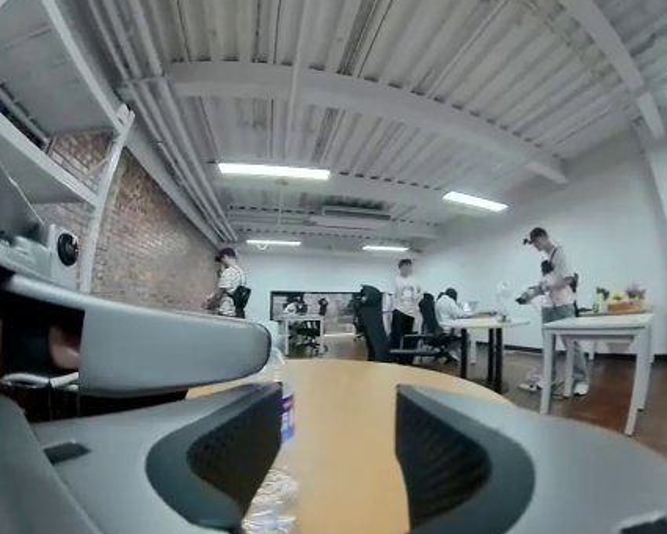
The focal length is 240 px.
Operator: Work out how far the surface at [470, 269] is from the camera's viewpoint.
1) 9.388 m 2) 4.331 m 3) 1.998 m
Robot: 2
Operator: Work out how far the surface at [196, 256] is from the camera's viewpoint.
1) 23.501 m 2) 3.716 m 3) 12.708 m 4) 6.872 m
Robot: 2
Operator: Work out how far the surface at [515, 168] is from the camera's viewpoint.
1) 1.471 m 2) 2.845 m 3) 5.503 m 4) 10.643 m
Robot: 2
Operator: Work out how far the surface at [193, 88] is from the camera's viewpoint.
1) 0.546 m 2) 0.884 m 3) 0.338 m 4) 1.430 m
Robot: 4
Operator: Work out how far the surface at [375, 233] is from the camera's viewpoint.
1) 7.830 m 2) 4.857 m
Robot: 2
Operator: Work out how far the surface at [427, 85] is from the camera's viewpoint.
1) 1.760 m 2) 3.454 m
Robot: 1
